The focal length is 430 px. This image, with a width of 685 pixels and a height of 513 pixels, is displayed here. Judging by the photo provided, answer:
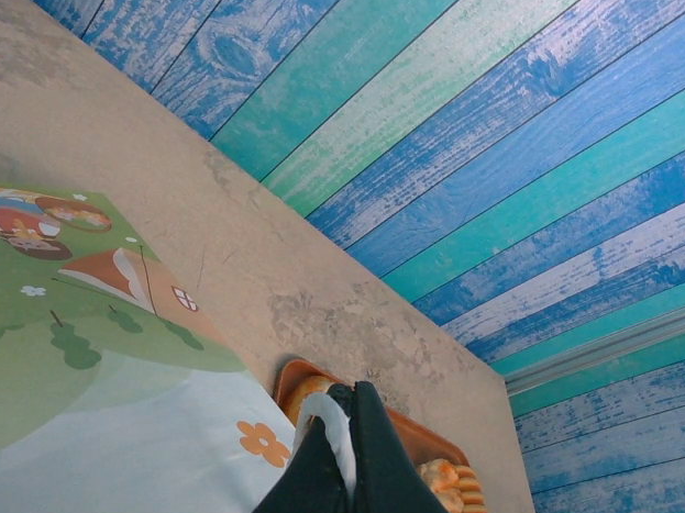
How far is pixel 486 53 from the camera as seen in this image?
53.1 centimetres

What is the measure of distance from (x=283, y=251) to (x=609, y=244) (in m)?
0.556

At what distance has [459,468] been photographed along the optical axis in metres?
0.592

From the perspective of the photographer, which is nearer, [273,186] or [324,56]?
[324,56]

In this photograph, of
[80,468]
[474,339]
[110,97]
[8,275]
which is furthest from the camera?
[474,339]

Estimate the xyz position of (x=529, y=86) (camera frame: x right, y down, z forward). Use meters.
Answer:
(0.245, -0.224, 0.556)

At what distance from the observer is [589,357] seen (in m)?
0.896

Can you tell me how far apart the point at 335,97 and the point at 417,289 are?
395mm

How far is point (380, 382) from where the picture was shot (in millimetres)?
616

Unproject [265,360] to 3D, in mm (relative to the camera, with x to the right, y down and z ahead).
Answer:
(-86, 116, 479)

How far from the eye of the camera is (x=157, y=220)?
0.465 metres

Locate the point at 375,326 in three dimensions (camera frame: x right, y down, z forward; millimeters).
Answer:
(52, 111, 679)

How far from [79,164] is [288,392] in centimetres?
31.7

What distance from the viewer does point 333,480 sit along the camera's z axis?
59 mm

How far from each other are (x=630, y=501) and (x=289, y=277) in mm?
705

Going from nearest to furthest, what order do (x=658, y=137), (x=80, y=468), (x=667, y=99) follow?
(x=80, y=468), (x=667, y=99), (x=658, y=137)

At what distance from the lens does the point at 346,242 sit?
743 mm

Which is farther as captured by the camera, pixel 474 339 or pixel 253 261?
pixel 474 339

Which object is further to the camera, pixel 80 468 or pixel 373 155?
pixel 373 155

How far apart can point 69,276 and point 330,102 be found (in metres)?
0.426

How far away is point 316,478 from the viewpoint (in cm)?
5.8

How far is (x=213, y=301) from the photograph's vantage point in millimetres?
466

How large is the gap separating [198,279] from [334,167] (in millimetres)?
281
